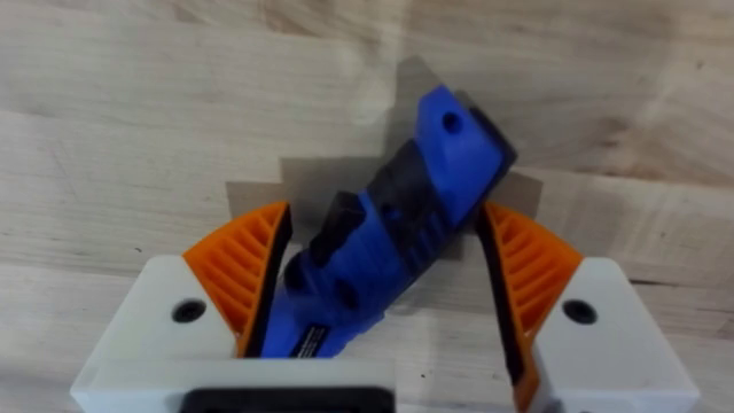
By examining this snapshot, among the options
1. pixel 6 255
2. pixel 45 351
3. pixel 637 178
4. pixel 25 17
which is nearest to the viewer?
pixel 25 17

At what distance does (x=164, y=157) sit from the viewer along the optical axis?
0.627 ft

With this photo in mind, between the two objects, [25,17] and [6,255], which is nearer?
[25,17]

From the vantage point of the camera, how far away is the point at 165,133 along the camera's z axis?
7.27 inches

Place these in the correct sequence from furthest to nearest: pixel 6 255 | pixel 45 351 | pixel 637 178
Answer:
pixel 45 351 > pixel 6 255 > pixel 637 178

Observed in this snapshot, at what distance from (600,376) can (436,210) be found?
0.078 m

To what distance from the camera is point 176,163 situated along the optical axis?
0.193m

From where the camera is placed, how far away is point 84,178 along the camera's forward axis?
0.198 meters

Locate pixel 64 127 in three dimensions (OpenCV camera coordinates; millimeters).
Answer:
(-136, -32, 185)

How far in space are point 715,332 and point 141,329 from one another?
0.291 m

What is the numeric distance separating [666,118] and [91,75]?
9.39 inches

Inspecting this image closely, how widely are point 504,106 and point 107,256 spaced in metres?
0.214

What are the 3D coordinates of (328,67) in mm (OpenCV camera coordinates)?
(-17, -53, 167)

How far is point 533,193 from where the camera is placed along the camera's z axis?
0.624 feet

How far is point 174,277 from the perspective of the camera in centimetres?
15.2

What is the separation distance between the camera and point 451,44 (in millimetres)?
161

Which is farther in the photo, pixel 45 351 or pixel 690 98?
pixel 45 351

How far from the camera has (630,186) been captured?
0.191 m

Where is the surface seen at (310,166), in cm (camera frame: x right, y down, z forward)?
(-2.8, -1.5, 19.1)

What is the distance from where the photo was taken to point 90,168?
19.5 cm

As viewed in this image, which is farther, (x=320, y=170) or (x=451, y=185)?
(x=320, y=170)

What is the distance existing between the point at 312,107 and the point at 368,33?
38 mm

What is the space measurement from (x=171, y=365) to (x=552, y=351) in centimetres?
10.9
